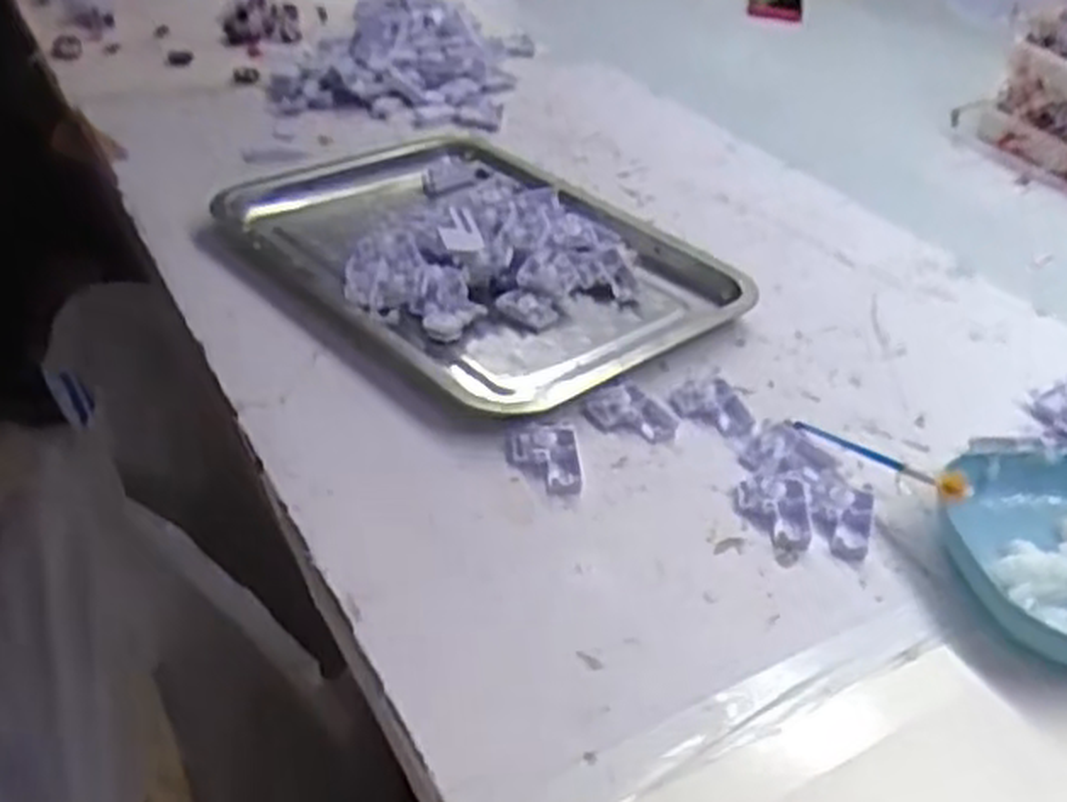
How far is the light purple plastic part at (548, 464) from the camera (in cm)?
55.4
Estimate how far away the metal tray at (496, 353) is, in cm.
73.3
